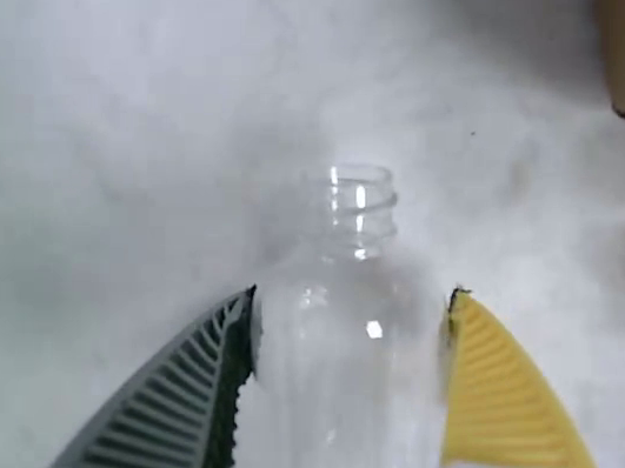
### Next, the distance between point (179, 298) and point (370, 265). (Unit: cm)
5.1 cm

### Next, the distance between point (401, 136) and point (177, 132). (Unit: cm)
5.2 cm

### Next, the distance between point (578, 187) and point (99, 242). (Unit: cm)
11.7 cm

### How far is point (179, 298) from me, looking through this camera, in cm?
13.9 cm

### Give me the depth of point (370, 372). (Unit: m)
0.133 m

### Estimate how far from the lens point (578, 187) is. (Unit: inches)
4.8 in

